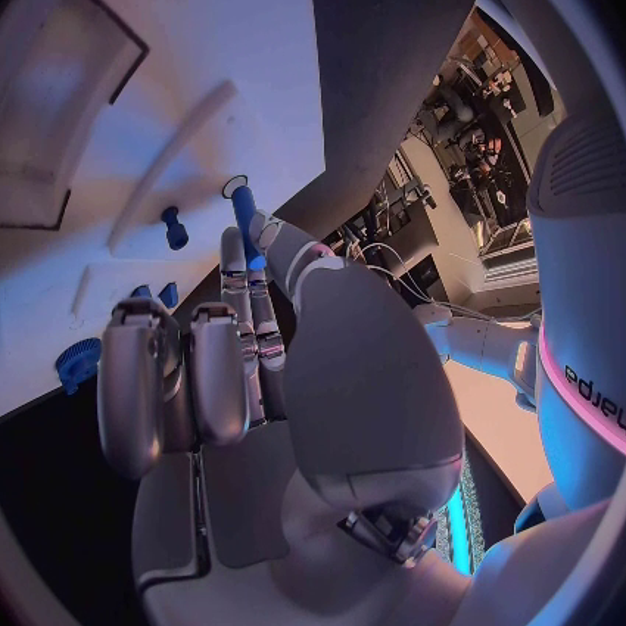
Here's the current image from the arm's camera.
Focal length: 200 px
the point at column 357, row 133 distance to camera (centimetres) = 18.6
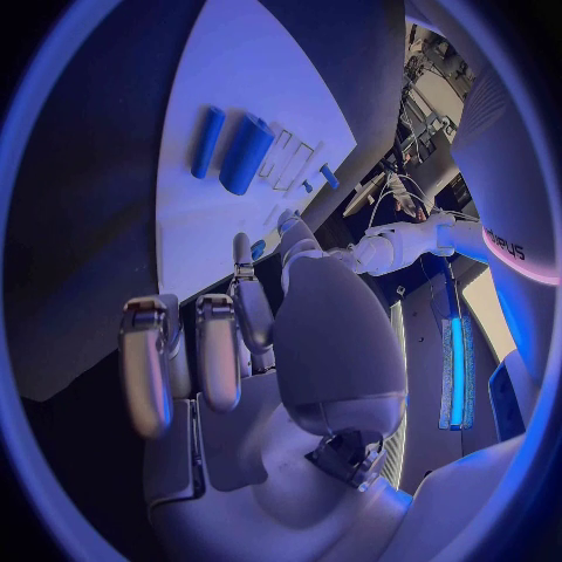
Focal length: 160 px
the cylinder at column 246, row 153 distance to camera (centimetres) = 11.7
